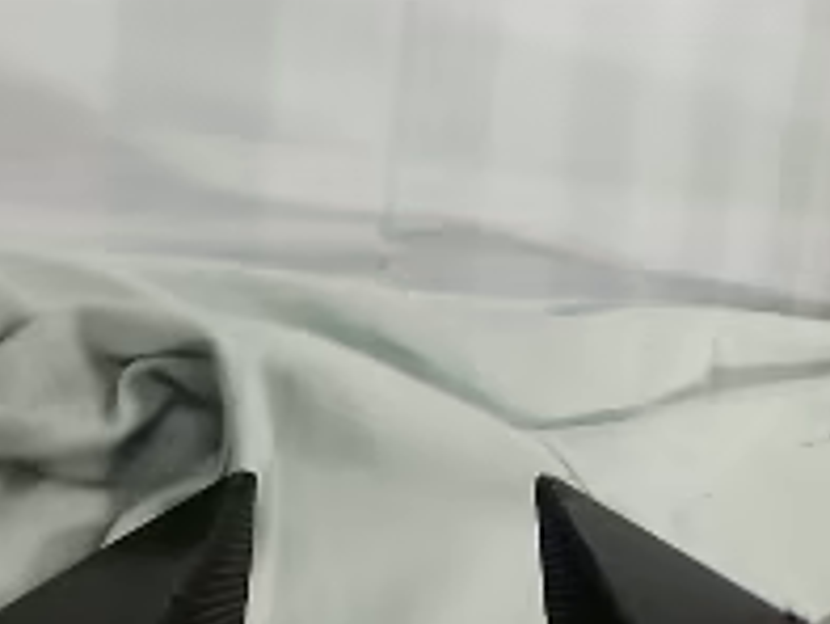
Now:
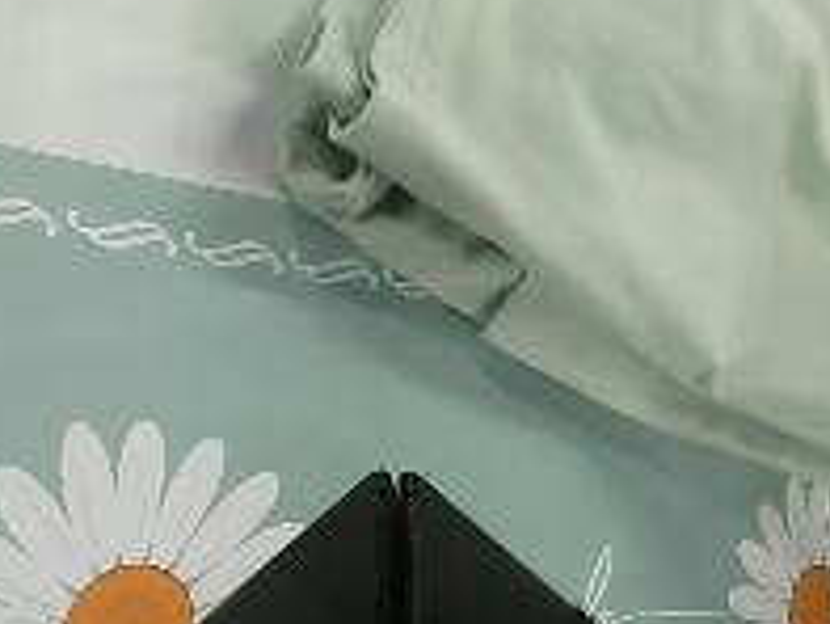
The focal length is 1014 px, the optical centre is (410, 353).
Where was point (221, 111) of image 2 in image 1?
out of view
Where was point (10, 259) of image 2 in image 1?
out of view
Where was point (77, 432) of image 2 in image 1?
out of view
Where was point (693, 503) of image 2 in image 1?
out of view
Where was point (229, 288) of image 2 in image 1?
out of view
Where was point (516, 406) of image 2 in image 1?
out of view
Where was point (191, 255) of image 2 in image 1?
out of view
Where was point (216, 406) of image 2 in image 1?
out of view
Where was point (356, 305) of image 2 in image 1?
out of view
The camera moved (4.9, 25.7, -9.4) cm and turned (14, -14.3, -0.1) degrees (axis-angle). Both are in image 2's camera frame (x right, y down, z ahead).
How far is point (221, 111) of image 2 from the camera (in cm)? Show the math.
Same point in image 1: out of view, so can't triangulate
Depth by eye ~ 30.3 cm
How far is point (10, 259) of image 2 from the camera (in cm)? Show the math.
Same point in image 1: out of view, so can't triangulate
Depth by eye ~ 27.0 cm
